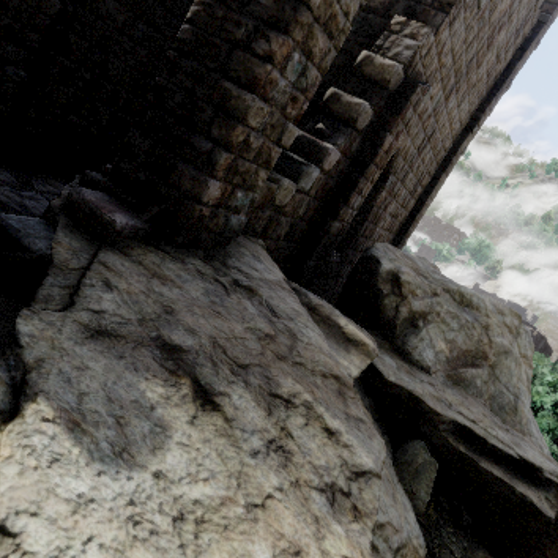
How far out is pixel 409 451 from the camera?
829cm

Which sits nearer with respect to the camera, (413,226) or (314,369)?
(314,369)

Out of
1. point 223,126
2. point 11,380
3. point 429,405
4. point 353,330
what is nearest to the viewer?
point 11,380

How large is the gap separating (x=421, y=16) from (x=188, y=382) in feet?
31.0

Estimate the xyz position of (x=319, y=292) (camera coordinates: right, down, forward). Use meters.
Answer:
(1.07, 0.34, 14.50)

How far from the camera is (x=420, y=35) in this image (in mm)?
9563

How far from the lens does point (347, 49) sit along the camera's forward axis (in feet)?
34.9

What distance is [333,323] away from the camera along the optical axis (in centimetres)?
742

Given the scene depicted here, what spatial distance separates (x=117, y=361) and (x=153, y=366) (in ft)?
0.96

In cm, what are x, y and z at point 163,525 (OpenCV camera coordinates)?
(-57, 119, 247)

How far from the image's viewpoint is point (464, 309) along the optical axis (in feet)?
40.4

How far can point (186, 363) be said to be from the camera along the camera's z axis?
3.76m

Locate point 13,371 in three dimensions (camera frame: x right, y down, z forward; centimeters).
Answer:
(-154, 53, 280)

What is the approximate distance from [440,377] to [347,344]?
13.9 feet

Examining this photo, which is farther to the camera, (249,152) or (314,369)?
(249,152)

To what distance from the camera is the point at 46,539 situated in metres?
1.95

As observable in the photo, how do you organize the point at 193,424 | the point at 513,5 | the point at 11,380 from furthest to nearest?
the point at 513,5 > the point at 193,424 > the point at 11,380

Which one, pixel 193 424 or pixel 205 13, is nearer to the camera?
pixel 193 424

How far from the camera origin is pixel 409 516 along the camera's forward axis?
269 inches

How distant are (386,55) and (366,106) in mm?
1411

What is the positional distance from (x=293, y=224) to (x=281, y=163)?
138 cm

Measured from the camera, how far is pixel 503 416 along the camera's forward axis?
12.7 metres

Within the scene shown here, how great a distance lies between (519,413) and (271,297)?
979 cm
